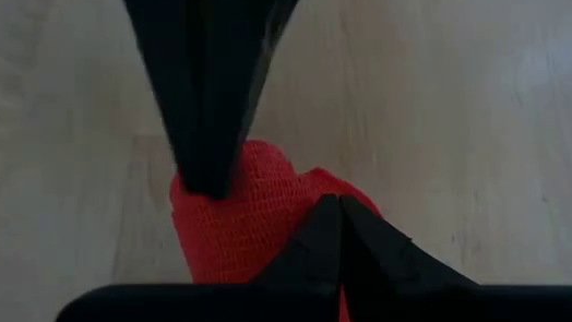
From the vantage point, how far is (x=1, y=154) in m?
0.14

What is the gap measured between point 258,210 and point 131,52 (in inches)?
3.85

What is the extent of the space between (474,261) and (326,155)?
0.07 meters

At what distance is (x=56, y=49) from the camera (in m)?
0.15

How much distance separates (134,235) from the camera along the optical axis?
131 millimetres

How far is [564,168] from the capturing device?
153 millimetres

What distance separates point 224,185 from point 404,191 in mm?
83

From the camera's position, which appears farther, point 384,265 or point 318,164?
point 318,164

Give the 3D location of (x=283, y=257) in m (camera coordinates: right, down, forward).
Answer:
(0.000, 0.018, 0.068)

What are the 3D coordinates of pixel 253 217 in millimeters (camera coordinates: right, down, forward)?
(-9, 15, 97)

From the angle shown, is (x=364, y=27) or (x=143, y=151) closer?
(x=143, y=151)

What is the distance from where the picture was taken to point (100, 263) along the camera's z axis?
0.13 meters

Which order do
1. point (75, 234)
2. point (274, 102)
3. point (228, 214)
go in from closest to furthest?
point (228, 214)
point (75, 234)
point (274, 102)

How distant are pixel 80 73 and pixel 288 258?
12.7 cm

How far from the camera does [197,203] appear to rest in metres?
0.10

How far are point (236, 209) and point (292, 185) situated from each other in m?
0.02

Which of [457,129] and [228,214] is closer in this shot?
[228,214]

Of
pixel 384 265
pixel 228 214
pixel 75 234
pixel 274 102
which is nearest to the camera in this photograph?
pixel 384 265

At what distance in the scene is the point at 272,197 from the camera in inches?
3.93

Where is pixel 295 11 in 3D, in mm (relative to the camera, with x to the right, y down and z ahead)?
(4, -70, 164)

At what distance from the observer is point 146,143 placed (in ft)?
0.46

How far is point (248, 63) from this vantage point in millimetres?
75

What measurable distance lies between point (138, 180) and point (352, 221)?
0.09 m
